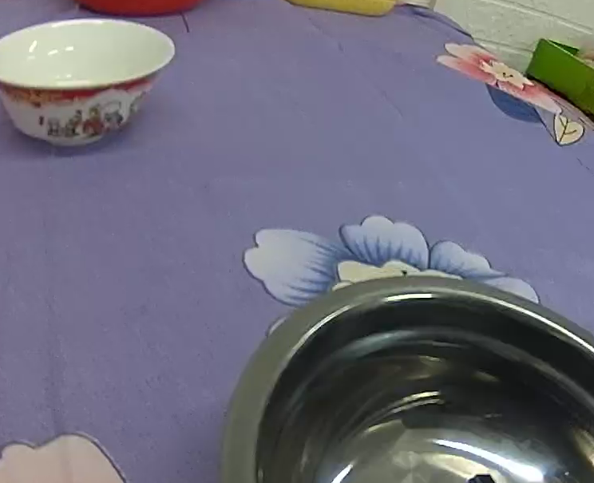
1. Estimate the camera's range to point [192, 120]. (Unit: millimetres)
372
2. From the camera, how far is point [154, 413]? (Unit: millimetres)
197
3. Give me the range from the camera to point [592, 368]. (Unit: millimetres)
161
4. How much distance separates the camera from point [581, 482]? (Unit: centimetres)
16
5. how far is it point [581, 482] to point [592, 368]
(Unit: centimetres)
4
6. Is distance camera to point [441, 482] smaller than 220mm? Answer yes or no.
yes
